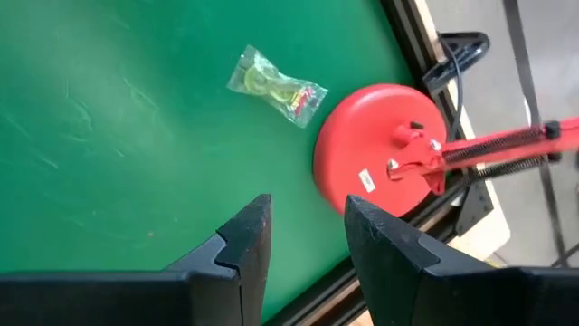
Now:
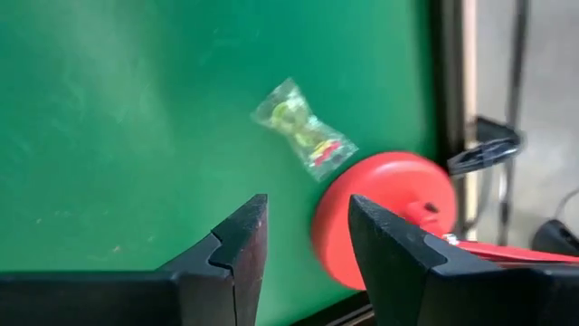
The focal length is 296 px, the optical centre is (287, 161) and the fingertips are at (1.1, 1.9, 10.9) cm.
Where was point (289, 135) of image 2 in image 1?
[265, 94]
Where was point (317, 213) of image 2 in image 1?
[316, 159]
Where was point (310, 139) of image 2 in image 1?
[285, 93]
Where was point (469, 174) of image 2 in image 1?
[448, 82]
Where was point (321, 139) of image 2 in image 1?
[294, 91]
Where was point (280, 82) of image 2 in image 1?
[242, 51]
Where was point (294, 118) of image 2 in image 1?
[264, 78]
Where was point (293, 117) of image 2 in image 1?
[263, 77]
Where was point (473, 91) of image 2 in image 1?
[427, 13]
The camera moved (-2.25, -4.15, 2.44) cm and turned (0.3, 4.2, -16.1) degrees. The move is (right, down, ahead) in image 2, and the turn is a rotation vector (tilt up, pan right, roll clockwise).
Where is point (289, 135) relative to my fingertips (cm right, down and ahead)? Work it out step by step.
In image 1: (265, 94)
Lens distortion: small
Corrected for the turn = (265, 94) rotated by (-0.3, -4.2, 16.1) degrees = (263, 89)
Shift in y = 89 - 135 = -46 px
Pixels from centre = 89 - 161 = -72 px
Depth = (focal length · move down - pixels from centre · move ahead) / shift = (296 · (-4.15) - (-72) · 2.44) / (-46) = (-1228.4 - (-175.68)) / (-46) = -1052.72 / (-46) = 22.9 cm
Right of the camera = (x - centre x) · depth / focal length = (289 - 287) · 22.9 / 296 = 0.2 cm
Down from the camera = (y - centre y) · depth / focal length = (135 - 161) · 22.9 / 296 = -2.0 cm
Offset = (right, down, depth) - fingertips = (0.2, -2.0, 22.9) - (1.1, 1.9, 10.9) = (-0.9, -3.9, 12.0) cm
Between the fingers? no
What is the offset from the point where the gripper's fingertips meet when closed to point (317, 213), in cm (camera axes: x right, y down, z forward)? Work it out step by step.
In image 1: (316, 159)
Lens distortion: small
Corrected for the turn = (316, 159) rotated by (-0.3, -4.2, 16.1) degrees = (294, 166)
Shift in y = 166 - 213 = -47 px
Pixels from centre = 166 - 161 = 5 px
Depth = (focal length · move down - pixels from centre · move ahead) / shift = (296 · (-4.15) - 5 · 2.44) / (-47) = (-1228.4 - 12.2) / (-47) = -1240.6 / (-47) = 26.4 cm
Right of the camera = (x - centre x) · depth / focal length = (317 - 287) · 26.4 / 296 = 2.7 cm
Down from the camera = (y - centre y) · depth / focal length = (213 - 161) · 26.4 / 296 = 4.6 cm
Offset = (right, down, depth) - fingertips = (2.7, 4.6, 26.4) - (1.1, 1.9, 10.9) = (1.6, 2.7, 15.5) cm
Between the fingers? no
